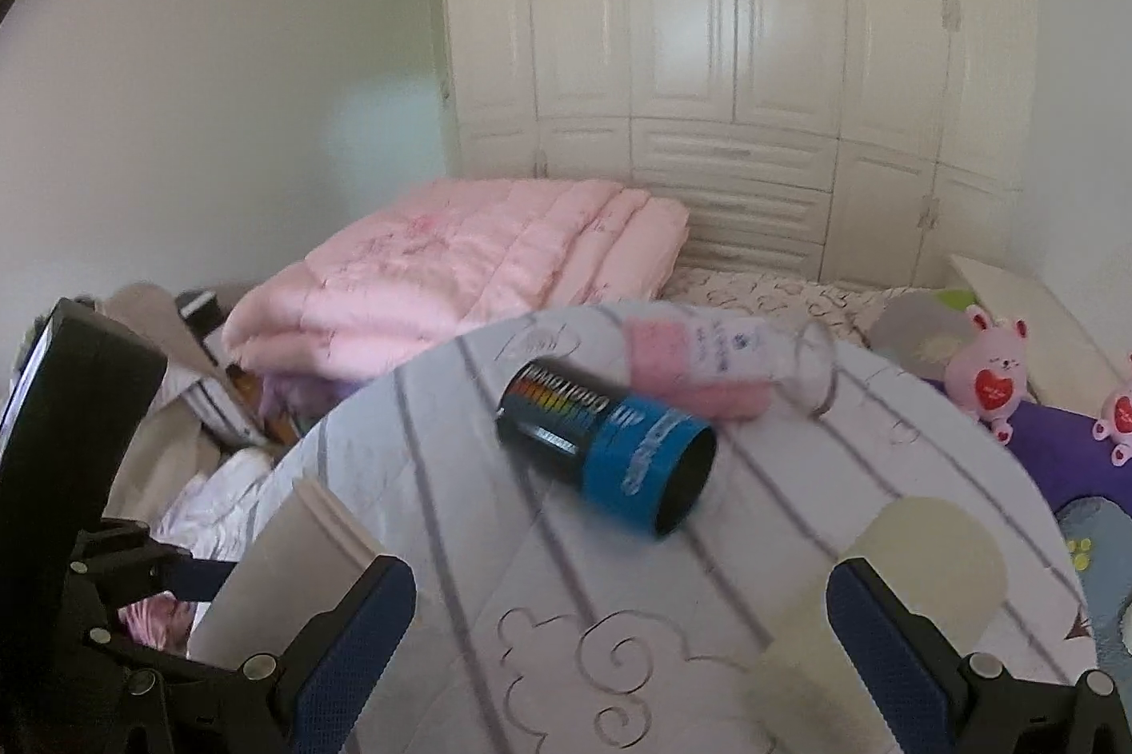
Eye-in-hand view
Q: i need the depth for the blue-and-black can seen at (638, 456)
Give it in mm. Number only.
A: 225
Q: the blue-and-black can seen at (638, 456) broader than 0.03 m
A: Yes.
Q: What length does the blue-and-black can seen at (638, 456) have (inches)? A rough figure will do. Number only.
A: 5
